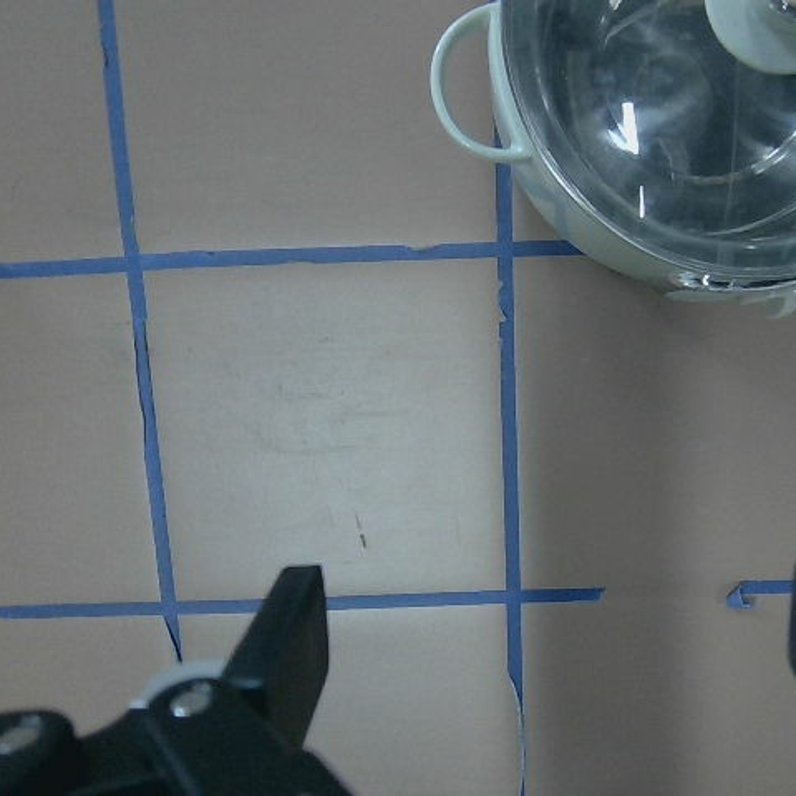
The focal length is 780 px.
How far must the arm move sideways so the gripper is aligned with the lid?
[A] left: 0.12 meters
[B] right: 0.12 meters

B

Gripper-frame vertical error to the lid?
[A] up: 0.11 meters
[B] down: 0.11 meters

A

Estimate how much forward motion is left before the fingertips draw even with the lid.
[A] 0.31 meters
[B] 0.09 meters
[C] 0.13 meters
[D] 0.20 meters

A

